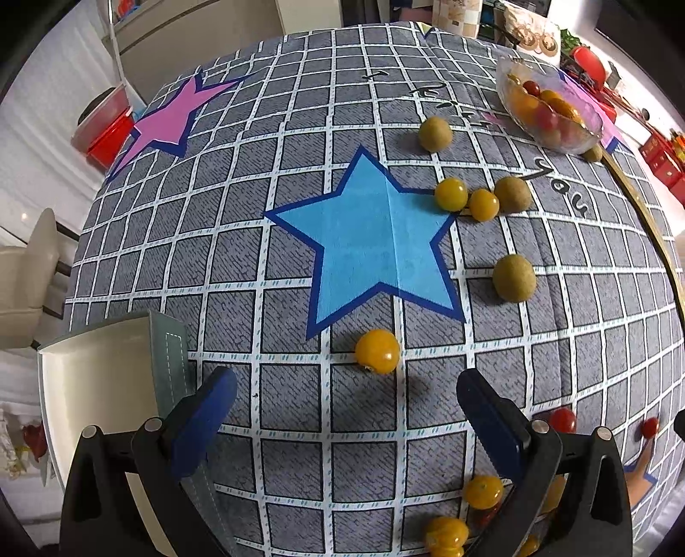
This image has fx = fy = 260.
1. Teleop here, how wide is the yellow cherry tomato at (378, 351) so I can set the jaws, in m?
0.022m
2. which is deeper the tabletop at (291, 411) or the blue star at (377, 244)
the blue star
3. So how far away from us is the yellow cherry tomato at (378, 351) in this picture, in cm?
11.9cm
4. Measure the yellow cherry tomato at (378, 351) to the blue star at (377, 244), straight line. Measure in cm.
6.5cm
